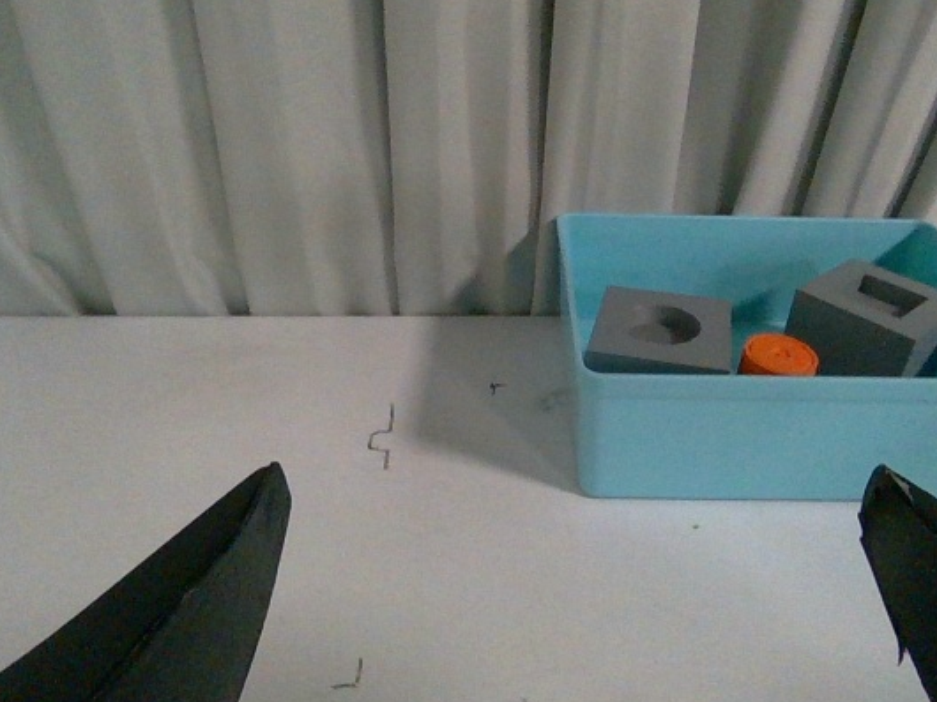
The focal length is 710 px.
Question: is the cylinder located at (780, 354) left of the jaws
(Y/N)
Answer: N

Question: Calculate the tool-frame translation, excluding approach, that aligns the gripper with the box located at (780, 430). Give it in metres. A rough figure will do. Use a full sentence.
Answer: The alignment correction needed for the box located at (780, 430) in the gripper's own frame is 0.16 metres right and 0.19 metres down.

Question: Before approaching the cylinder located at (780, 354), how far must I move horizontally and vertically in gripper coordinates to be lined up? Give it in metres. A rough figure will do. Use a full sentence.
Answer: To line the gripper up with the cylinder located at (780, 354) in its own frame, it should move 0.18 metres right and 0.18 metres down.

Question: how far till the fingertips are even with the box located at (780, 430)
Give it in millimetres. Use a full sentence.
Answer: Depth-wise, along the approach, the box located at (780, 430) lies in front of the fingers by 252 millimetres.

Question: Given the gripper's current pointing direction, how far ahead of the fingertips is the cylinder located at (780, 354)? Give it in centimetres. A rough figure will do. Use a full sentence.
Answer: The forward offset of the cylinder located at (780, 354) from the gripper's fingertips along the gripper's axis is 32 centimetres.

